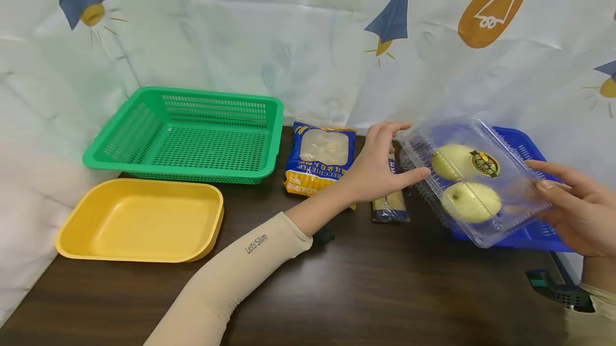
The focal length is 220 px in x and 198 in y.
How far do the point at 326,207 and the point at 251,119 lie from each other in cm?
41.3

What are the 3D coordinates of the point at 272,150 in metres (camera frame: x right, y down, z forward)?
(-0.092, -0.053, 0.465)

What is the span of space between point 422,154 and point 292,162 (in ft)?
0.92

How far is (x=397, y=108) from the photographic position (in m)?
0.61

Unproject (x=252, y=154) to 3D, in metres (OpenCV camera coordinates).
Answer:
(-0.170, -0.056, 0.582)

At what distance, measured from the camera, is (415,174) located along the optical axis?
333 millimetres

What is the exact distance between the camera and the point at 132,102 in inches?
19.86

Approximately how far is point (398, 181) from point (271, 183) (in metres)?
0.31

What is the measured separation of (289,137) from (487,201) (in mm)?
457

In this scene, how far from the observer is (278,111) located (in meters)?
0.54

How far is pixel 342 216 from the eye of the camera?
520 millimetres

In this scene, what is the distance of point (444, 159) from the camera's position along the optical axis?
1.097ft

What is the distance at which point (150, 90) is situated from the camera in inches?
20.91

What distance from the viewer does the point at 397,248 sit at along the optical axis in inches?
19.98

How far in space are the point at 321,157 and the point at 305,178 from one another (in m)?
0.09

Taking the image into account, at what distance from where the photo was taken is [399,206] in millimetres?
517

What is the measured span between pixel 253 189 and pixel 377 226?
30.7 centimetres

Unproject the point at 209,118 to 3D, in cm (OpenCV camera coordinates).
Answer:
(-29.8, -16.8, 61.9)
